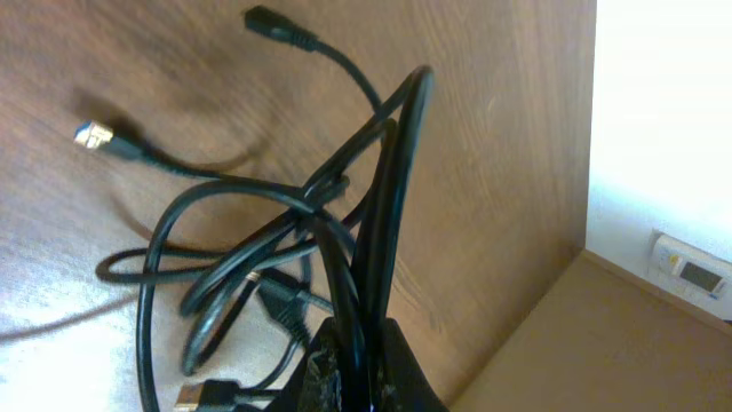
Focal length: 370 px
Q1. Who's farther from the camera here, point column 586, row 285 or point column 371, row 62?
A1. point column 586, row 285

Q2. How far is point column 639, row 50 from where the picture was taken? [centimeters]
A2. around 45.9 cm

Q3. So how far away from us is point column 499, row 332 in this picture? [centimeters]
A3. around 83.0 cm

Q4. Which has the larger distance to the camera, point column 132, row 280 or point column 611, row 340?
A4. point column 611, row 340

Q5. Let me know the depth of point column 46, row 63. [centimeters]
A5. around 18.1 cm

